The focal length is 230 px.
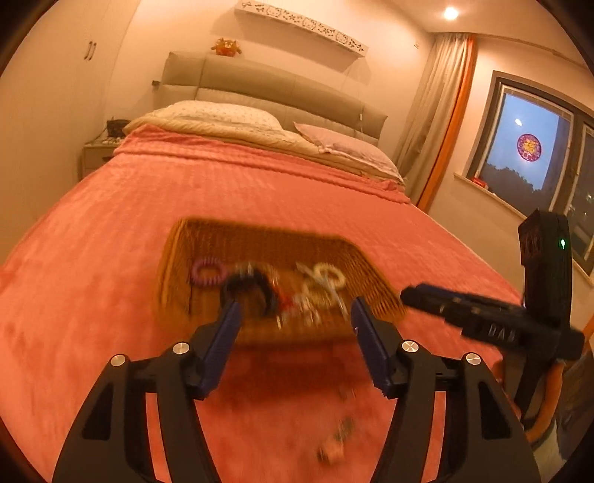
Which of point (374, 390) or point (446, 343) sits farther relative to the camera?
point (446, 343)

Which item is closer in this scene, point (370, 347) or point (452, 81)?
point (370, 347)

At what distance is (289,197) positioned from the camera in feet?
2.223

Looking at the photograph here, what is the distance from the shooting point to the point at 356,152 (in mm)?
1293

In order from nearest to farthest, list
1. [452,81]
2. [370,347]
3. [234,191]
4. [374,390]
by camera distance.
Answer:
[370,347] < [374,390] < [234,191] < [452,81]

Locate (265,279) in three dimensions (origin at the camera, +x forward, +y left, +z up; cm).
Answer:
(25.1, 3.5, -3.7)

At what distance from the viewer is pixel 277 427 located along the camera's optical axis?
0.510 ft

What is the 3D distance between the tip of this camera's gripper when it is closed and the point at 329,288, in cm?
19.2

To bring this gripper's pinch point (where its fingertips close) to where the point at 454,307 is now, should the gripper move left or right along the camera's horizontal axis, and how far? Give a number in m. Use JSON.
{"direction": "right", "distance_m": 0.115}

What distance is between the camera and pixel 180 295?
208 mm

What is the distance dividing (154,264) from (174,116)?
37.37 inches

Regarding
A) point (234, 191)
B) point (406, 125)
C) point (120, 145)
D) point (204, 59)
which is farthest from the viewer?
point (406, 125)

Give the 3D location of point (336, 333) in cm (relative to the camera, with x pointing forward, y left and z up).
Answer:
(20.2, -3.8, -8.2)

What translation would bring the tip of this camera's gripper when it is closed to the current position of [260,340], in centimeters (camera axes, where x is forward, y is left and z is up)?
(4.1, 2.9, -4.1)

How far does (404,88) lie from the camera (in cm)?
178.7

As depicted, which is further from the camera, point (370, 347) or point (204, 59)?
point (204, 59)

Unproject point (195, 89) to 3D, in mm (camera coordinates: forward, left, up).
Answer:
(1172, 687, 1064)

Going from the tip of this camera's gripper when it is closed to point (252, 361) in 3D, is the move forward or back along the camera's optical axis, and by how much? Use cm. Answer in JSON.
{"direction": "forward", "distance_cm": 7.9}

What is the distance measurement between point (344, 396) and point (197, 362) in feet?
0.635

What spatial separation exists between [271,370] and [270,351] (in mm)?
25

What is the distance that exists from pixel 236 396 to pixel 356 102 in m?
2.075

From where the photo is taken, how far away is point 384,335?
0.088m

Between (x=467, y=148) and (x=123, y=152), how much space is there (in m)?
2.441

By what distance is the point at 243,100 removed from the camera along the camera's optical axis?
52.22 inches

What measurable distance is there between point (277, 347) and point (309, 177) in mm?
865

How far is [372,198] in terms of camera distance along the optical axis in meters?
1.067

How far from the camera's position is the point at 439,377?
2.48 inches
